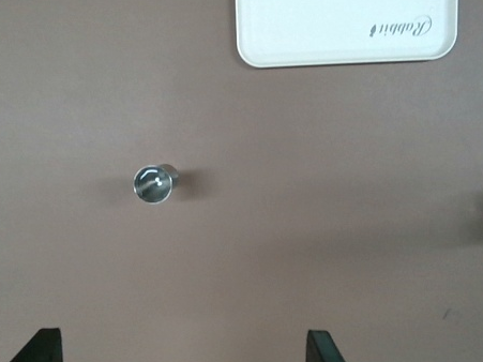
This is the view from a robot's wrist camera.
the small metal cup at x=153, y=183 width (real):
5.5 cm.
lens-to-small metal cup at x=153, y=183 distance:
52.0 cm.
